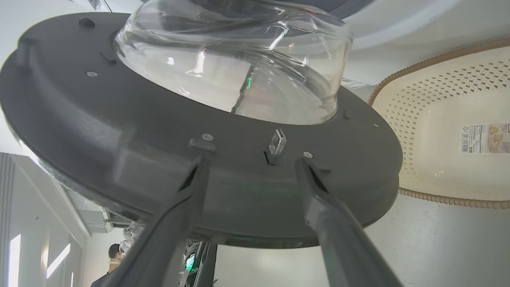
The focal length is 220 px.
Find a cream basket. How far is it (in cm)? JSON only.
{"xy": [462, 90], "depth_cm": 39.4}
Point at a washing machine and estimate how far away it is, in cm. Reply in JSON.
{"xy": [418, 12], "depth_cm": 29.4}
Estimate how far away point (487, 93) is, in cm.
37.6
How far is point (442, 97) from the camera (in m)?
0.432
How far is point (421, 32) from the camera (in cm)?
32.8
